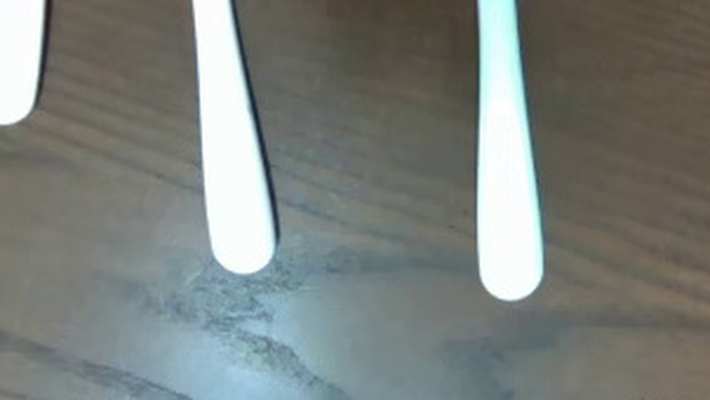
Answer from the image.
<question>How far is the spot at pixel x=102, y=288 located from the spot at pixel x=257, y=38, in millimetres? Digits only.</question>
<answer>102</answer>
<question>For the log: distance between the spot at pixel x=186, y=398 and the spot at pixel x=697, y=342, in millimetres? Digits only.</question>
<answer>182</answer>
<question>is the spot at pixel x=697, y=342 closer than 400mm to the camera
Return a boolean.</question>
<answer>True</answer>
<question>What's the z-distance of the spot at pixel x=102, y=288 from the camera, in millimetres? Digits only.</question>
<answer>268</answer>
<question>What's the range from the camera to the spot at pixel x=330, y=347, in millimetres? Digits only.</question>
<answer>271</answer>
<question>From the spot at pixel x=330, y=347, how far is the spot at pixel x=219, y=158, in millimetres? Digits only.</question>
<answer>76</answer>
<question>What's the z-distance of the spot at pixel x=186, y=398 from the camera, in millimetres? Digits only.</question>
<answer>274</answer>
